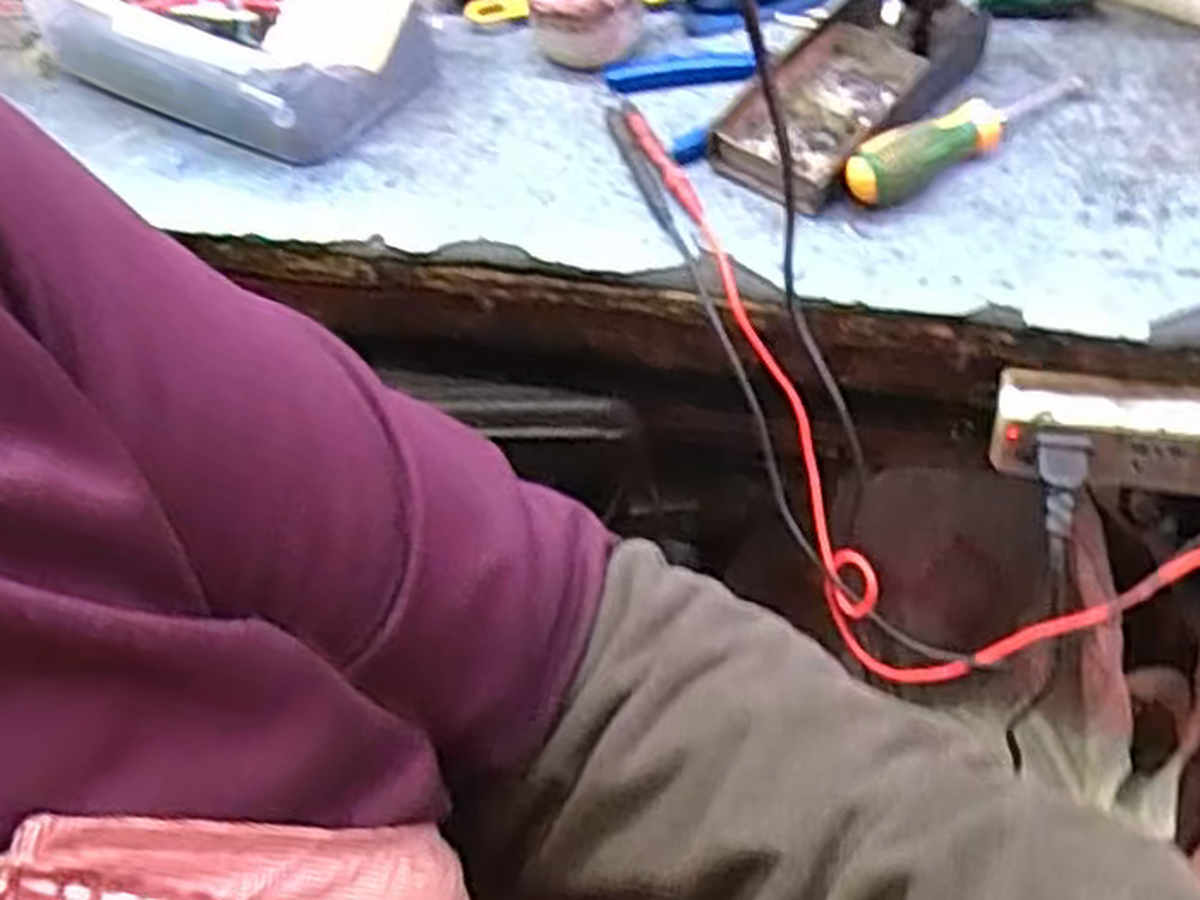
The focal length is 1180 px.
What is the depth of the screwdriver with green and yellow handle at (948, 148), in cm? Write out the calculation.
Endpoints: (854, 204), (1075, 78)
True span ≈ 12.7 cm
Span in pixels = √((1075 − 854)² + (204 − 78)²) = 254 px
Depth = focal length × true span ÷ span in pixels = 1180 × 12.7 ÷ 254 = 59.0 cm
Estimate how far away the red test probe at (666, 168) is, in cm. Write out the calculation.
Endpoints: (618, 112), (677, 233)
True span ≈ 6.7 cm
Span in pixels = √((677 − 618)² + (233 − 112)²) = 135 px
Depth = focal length × true span ÷ span in pixels = 1180 × 6.7 ÷ 135 = 58.6 cm
